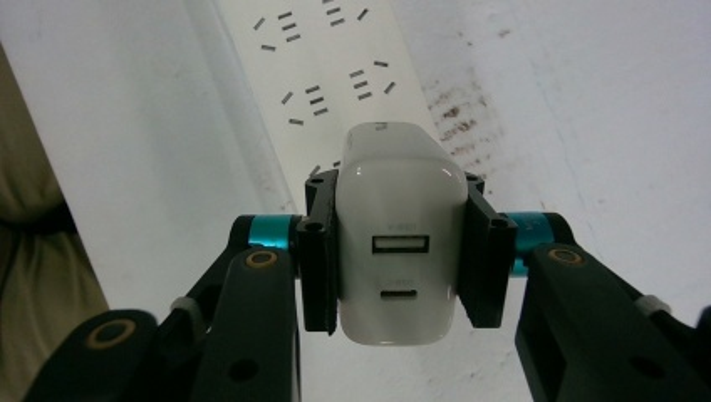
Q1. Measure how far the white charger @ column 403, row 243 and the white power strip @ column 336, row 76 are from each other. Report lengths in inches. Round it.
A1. That's roughly 5 inches.

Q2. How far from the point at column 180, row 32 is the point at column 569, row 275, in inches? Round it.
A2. Straight line: 9 inches.

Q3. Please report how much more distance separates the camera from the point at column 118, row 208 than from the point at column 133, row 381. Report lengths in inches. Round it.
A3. It's 7 inches deeper.

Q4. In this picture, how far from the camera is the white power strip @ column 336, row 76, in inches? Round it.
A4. It's about 8 inches away.

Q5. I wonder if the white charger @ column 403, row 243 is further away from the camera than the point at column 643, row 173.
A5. No.

